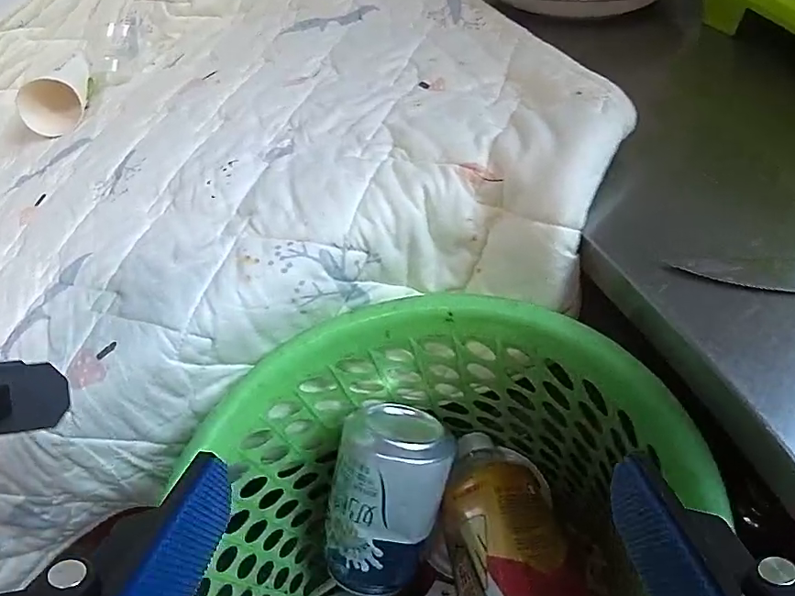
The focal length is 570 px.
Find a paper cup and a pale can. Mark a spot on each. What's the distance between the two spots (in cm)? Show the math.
Paper cup: pixel (54, 104), depth ~ 45.6 cm
Pale can: pixel (391, 483), depth ~ 29.3 cm
Gap in the image plane ~ 46.1 cm
Depth gap = 45.6 - 29.3 = 16.3 cm
Straight-line distance = sqrt(gap in the image plane**2 + depth gap**2) = sqrt(46.1**2 + 16.3**2) = 48.9 cm
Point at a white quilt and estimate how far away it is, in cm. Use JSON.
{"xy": [281, 162], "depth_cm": 32.6}
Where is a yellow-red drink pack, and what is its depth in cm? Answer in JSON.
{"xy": [518, 575], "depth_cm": 25.9}
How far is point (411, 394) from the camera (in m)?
0.341
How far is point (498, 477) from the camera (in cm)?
31.5
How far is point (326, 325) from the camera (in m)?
0.297
